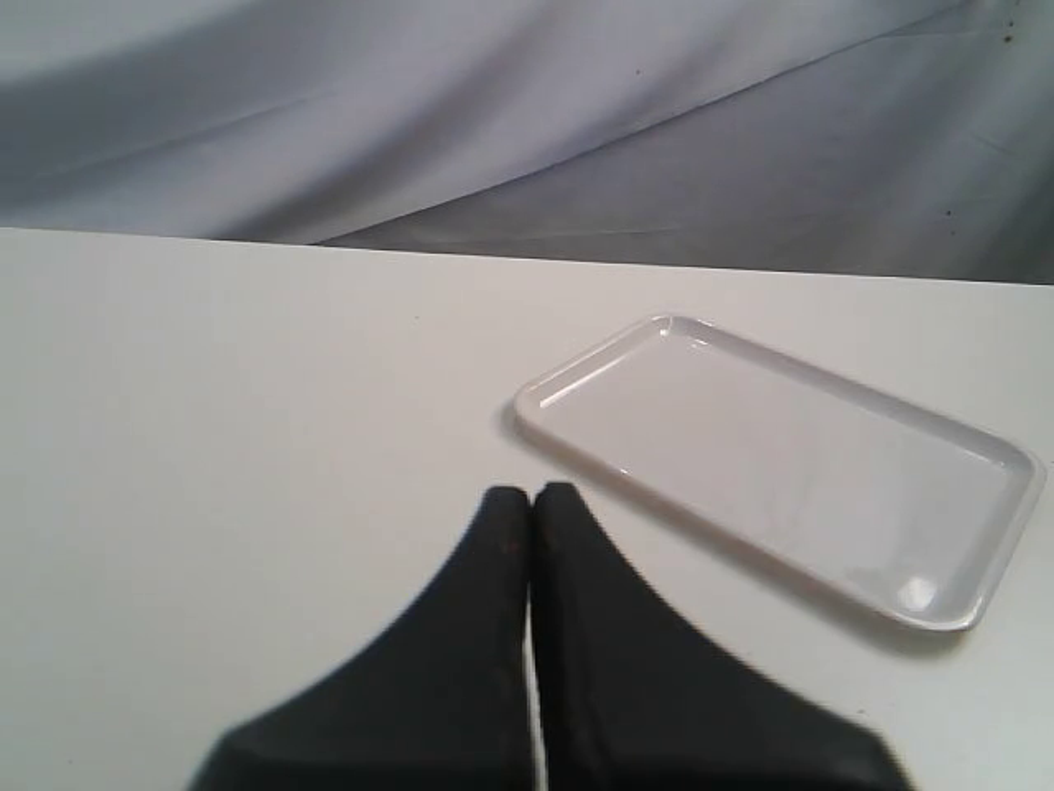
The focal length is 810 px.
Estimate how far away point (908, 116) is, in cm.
116.3
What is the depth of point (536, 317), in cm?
60.8
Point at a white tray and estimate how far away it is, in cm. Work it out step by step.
Location: (898, 503)
Edges: (577, 359), (1008, 556)
Span in pixels = sqrt((1008 - 577)**2 + (556 - 359)**2) = 474 px
Physical span ~ 25.9 cm
Distance = focal length * physical span / span in pixels = 810 * 25.9 / 474 = 44.3 cm
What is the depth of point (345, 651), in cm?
33.4
